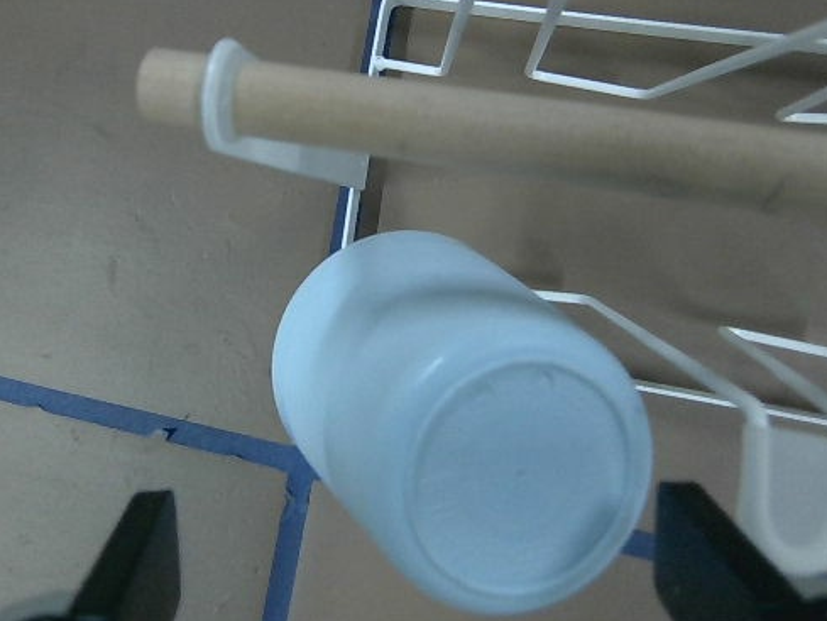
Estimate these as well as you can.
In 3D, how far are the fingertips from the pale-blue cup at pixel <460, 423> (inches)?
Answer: 1.2 inches.
